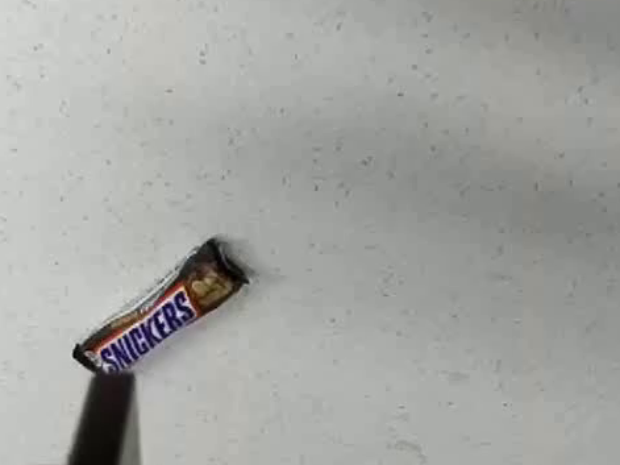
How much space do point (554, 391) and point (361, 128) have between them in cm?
19.8

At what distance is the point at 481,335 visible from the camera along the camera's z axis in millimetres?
557

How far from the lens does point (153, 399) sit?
23.46 inches

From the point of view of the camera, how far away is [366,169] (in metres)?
0.515

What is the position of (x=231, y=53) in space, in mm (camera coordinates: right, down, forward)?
(-40, -89, 491)

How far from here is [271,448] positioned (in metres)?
0.607

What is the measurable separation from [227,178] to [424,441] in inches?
8.22

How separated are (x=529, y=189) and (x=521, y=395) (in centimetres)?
13.2

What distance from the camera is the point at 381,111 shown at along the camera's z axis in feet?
1.643

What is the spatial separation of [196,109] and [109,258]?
10.6 centimetres

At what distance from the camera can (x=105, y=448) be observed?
0.127 m

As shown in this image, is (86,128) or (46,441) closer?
(86,128)

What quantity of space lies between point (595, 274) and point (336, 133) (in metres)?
0.160

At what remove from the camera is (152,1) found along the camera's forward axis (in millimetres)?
481

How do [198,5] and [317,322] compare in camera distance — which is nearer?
[198,5]

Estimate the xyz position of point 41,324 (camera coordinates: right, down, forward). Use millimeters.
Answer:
(-164, 56, 573)

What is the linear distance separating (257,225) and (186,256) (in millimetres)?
46

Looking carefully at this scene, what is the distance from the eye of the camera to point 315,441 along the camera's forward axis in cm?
60.2

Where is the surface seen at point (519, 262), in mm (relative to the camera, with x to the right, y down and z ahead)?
(111, 17, 535)

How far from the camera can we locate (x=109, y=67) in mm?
497
